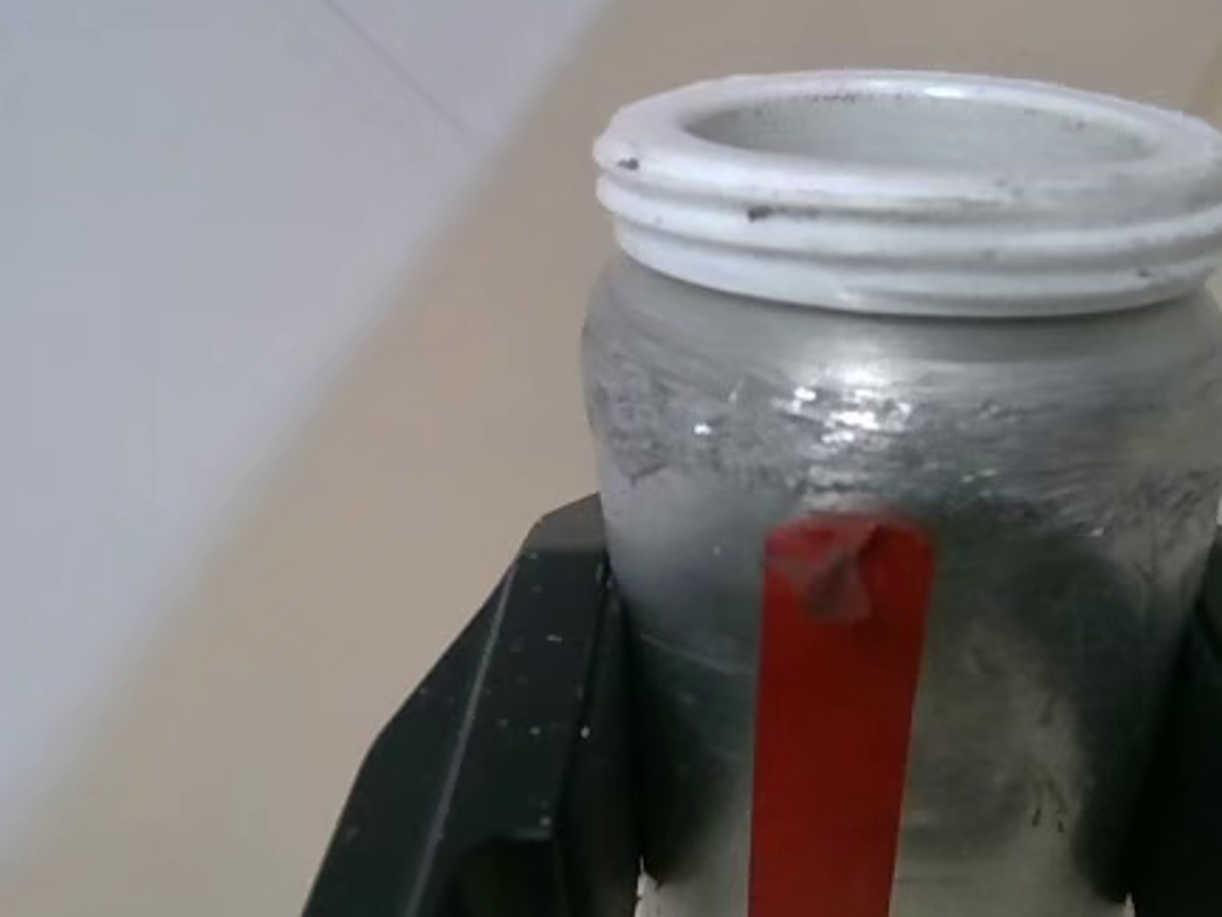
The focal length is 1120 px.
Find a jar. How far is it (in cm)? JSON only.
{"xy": [910, 478], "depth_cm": 5.9}
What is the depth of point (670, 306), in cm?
6.4
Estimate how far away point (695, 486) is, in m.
0.064
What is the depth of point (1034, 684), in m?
0.064
